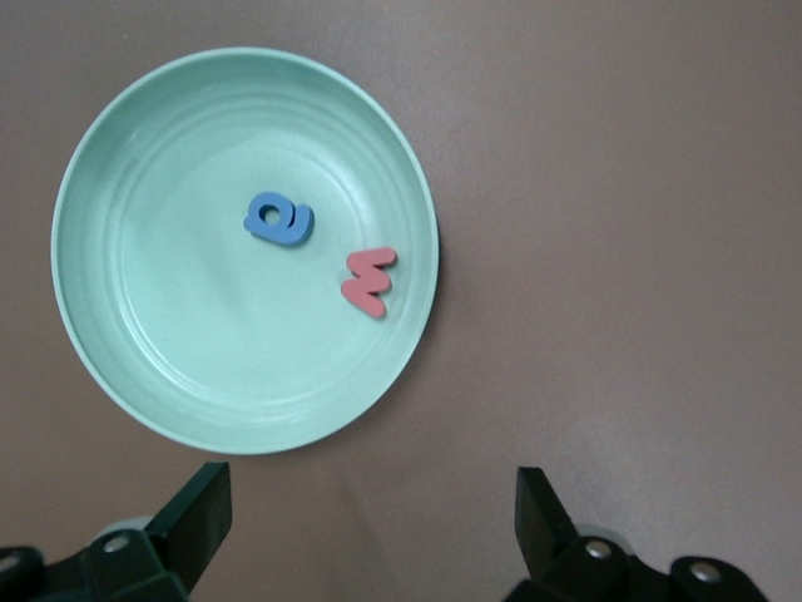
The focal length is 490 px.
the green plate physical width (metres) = 0.20
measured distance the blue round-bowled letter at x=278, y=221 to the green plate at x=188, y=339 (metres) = 0.08
